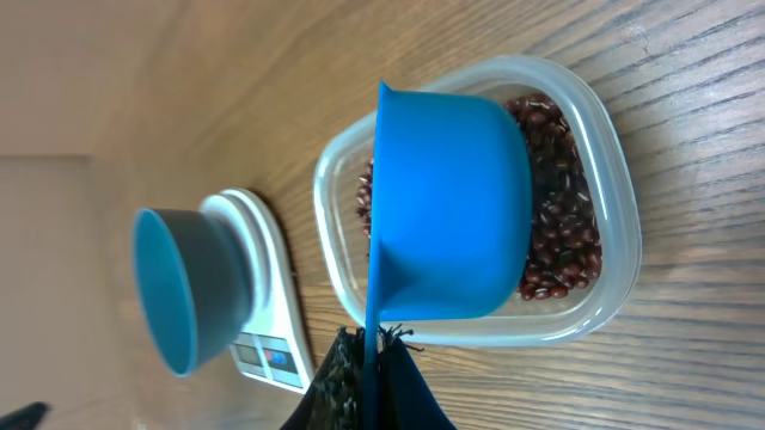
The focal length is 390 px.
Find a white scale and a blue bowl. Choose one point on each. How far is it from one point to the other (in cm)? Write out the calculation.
White scale: at (269, 348), depth ≈ 41.5 cm
Blue bowl: at (195, 294), depth ≈ 32.2 cm
Gap across the image ≈ 8.5 cm
Depth gap = 41.5 − 32.2 = 9.3 cm
Total distance = √(gap across the image² + depth gap²) = √(8.5² + 9.3²) = 12.6 cm
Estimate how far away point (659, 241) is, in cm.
18.0
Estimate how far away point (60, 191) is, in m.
0.95
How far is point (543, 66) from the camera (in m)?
0.14
